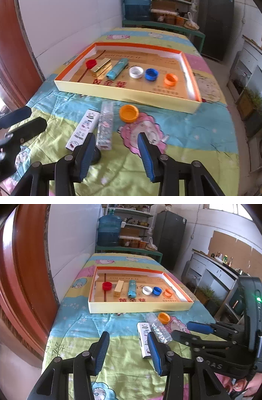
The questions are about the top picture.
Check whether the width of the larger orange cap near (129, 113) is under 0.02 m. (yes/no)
No.
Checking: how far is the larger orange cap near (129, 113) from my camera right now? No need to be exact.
~0.19 m.
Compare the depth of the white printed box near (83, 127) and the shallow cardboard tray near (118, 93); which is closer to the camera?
The white printed box.
